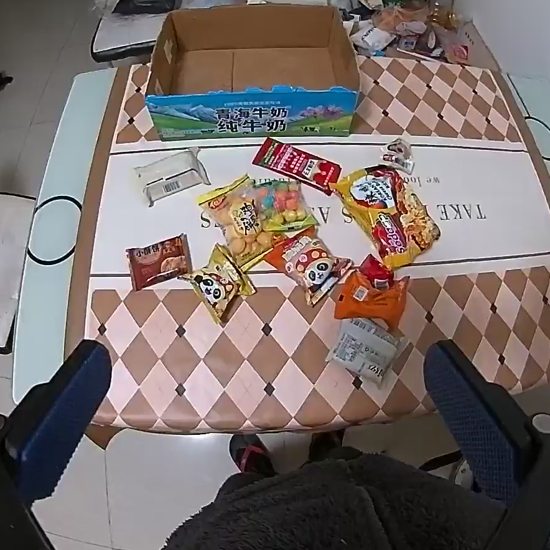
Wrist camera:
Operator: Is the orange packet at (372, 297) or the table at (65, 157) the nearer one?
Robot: The orange packet
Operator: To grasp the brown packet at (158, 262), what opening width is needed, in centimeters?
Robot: Approx. 5.8 centimeters
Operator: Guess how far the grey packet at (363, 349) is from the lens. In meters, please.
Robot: Approx. 0.493 meters
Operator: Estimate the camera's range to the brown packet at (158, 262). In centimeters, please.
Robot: Approx. 54.1 centimeters
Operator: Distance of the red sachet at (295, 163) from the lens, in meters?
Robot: Approx. 0.607 meters
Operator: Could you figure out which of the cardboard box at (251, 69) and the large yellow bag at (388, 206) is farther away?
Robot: The cardboard box
